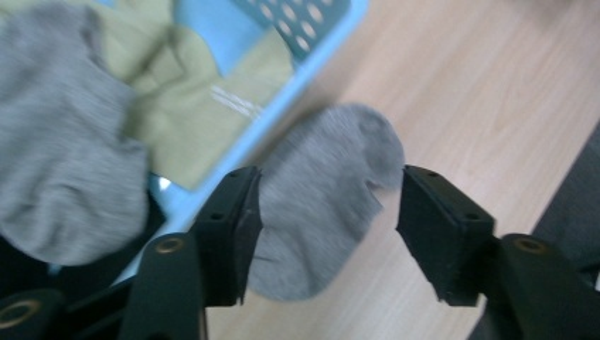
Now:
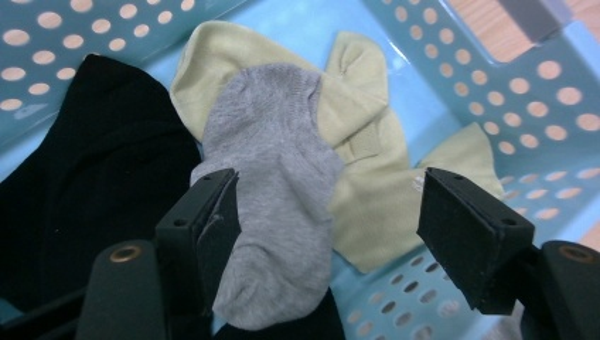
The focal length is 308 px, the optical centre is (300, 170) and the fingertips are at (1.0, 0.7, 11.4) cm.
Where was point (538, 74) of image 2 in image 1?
out of view
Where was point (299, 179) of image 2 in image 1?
[89, 114]
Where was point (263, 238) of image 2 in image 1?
[67, 177]
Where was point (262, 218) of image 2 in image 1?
[64, 159]
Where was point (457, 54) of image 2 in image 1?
out of view
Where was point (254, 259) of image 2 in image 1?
[60, 199]
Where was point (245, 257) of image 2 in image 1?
[51, 198]
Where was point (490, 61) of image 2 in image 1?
out of view
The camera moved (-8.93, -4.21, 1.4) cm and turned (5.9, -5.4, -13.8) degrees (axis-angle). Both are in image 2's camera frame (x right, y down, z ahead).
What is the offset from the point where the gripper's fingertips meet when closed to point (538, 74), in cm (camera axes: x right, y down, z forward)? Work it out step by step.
In image 1: out of view, so can't triangulate
Depth ≈ 14.7 cm
Right of the camera = (x - centre x) · depth / focal length = (538 - 300) · 14.7 / 308 = 11.4 cm
Down from the camera = (y - centre y) · depth / focal length = (74 - 170) · 14.7 / 308 = -4.6 cm
From the fingertips = (right, down, depth) - fingertips = (11.4, -4.6, 14.7) - (1.0, 0.7, 11.4) = (10.4, -5.3, 3.3) cm
Between the fingers? no
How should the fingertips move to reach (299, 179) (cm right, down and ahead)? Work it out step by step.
In image 1: (89, 114)
Lens distortion: small
With the camera's turn undone = (89, 114) rotated by (-5.9, 5.4, 13.8) degrees = (147, 107)
Disparity in x = 147 - 299 = -152 px
Pixels from centre = 147 - 300 = -153 px
Depth = (focal length · move right - pixels from centre · move ahead) / disparity = (308 · (-8.93) - (-153) · 1.4) / (-152) = (-2750.44 - (-214.2)) / (-152) = -2536.24 / (-152) = 16.7 cm
Right of the camera = (x - centre x) · depth / focal length = (299 - 300) · 16.7 / 308 = -0.1 cm
Down from the camera = (y - centre y) · depth / focal length = (179 - 170) · 16.7 / 308 = 0.5 cm
From the fingertips = (right, down, depth) - fingertips = (-0.1, 0.5, 16.7) - (1.0, 0.7, 11.4) = (-1.1, -0.2, 5.3) cm
Between the fingers? no
